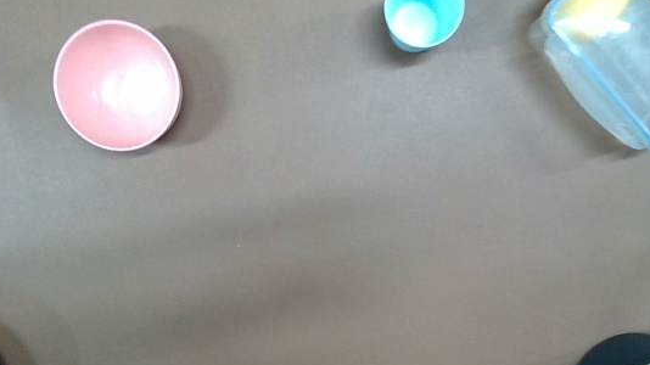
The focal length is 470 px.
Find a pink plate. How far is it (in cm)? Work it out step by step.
Position in the image: (116, 78)
Opposite edges: (73, 128), (160, 42)
Apparent size = sqrt((160 - 73)^2 + (128 - 42)^2) = 122 px
True size ≈ 13.6 cm
Depth = focal length * true size / apparent size = 470 * 13.6 / 122 = 52.4 cm
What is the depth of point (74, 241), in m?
0.589
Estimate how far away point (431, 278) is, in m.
0.590
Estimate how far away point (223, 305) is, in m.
0.600
